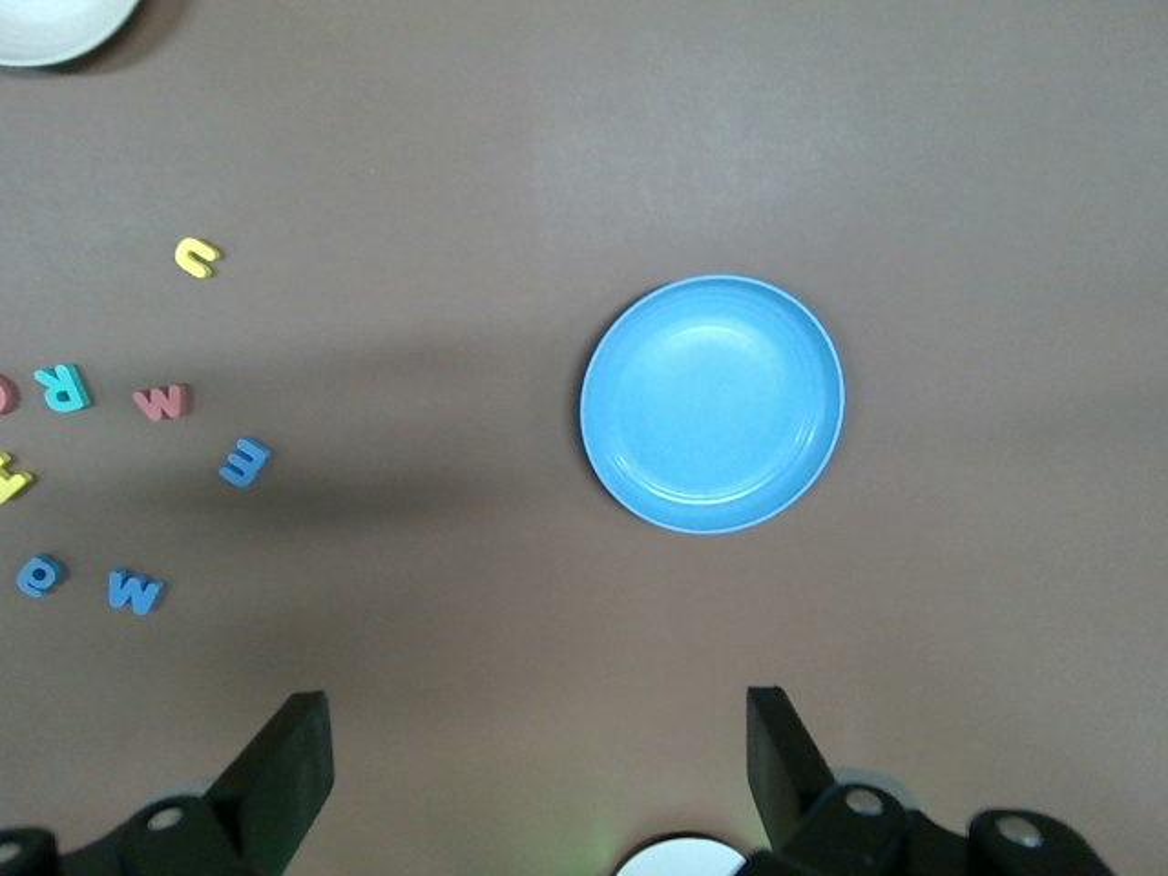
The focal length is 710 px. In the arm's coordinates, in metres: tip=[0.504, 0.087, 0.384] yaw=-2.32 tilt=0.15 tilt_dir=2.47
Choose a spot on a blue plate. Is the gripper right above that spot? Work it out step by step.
Blue plate: pixel (712, 400)
Going straight down, the gripper lands at: (562, 383)
Error right in the image ≈ 0.116 m
Error up in the image ≈ -0.014 m
Image right, in the arm's axes = (cos(yaw), sin(yaw)) = (cos(-2.32), sin(-2.32)) = (-0.681, -0.732)
Image up, in the arm's axes = (-sin(yaw), cos(yaw)) = (0.732, -0.681)
Move = error right * image right + error up * image up = 0.116 * (-0.681, -0.732) + (-0.014) * (0.732, -0.681) = (-0.089, -0.075) m
New position = tip + move = (0.504, 0.087) + (-0.089, -0.075) = (0.415, 0.012) m
Length of the move = sqrt((-0.089)^2 + (-0.075)^2) = 0.116 m
Lined up (within 0.02 m)? 0.116 >= 0.02, so no
